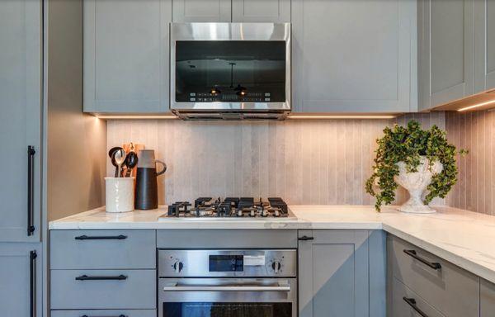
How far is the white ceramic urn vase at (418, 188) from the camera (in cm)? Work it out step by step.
Edges: (421, 156), (421, 213)
Actual size: about 32.1 cm
Size in pixels = 213 - 156 = 57 px
Focal length: about 310 px
Distance = focal length * actual size / size in pixels = 310 * 32.1 / 57 = 174.6 cm
